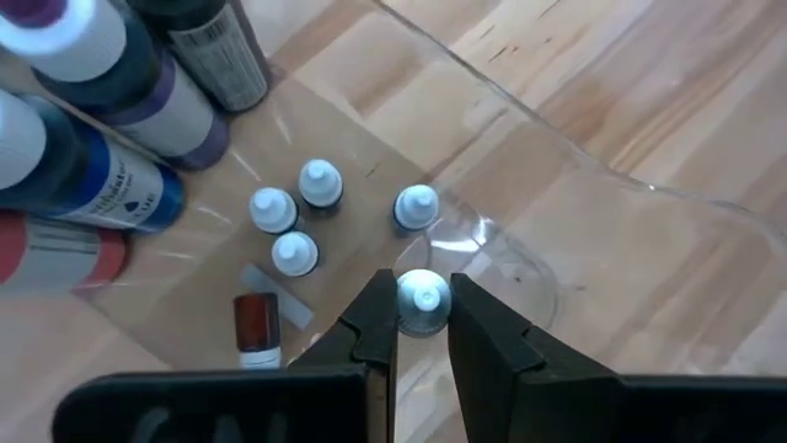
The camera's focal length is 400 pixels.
Which way along the image's horizontal axis does the small white-capped bottle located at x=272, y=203 need to go to meet the white cap located at x=71, y=48? Reply with left or right. left
relative to the small white-capped bottle, is the white cap located at x=71, y=48 down or up in the photo up
Is the measured width of the small white-capped bottle below 30 millimetres? Yep.
